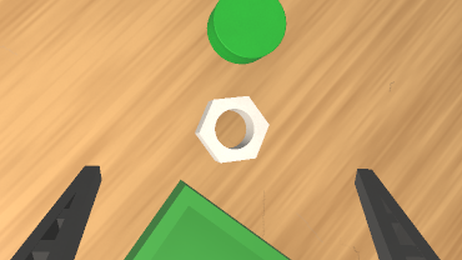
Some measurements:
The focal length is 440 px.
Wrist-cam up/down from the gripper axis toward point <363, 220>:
down
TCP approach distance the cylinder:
0.107 m
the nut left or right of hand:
right
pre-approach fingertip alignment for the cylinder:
right: 0.009 m, up: 0.004 m
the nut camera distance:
0.233 m
